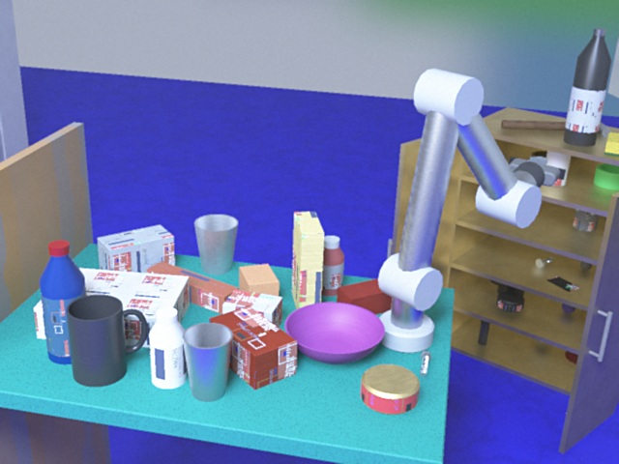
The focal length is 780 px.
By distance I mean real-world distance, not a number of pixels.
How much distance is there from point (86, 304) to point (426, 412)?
52.9 centimetres

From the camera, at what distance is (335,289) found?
1429mm

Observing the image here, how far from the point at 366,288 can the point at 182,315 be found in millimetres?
324

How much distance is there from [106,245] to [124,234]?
54 mm

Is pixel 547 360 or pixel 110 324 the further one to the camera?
pixel 547 360

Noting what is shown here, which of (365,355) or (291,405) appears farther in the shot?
(365,355)

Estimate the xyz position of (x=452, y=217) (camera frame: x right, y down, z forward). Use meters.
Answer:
(0.436, -0.046, 2.378)

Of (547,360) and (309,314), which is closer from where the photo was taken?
(309,314)

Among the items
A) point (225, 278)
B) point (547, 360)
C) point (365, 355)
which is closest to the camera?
point (365, 355)

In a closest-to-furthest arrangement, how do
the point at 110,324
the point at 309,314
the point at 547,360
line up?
1. the point at 110,324
2. the point at 309,314
3. the point at 547,360

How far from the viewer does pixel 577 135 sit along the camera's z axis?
84.03 inches

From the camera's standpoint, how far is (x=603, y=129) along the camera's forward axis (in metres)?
2.232

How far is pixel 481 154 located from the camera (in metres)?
1.184

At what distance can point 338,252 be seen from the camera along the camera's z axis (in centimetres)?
141.1

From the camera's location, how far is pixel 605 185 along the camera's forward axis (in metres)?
2.265

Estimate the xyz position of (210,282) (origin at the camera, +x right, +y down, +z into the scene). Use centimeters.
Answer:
(-17.7, 9.0, 138.5)

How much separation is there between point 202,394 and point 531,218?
58.3 cm

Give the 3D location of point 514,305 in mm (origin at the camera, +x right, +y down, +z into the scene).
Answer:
(645, 233, 2451)

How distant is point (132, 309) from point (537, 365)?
1650 millimetres

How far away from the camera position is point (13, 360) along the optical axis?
1.204 meters

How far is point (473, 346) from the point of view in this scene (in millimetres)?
2545

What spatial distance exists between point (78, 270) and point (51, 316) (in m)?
0.080

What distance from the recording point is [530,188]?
1209mm
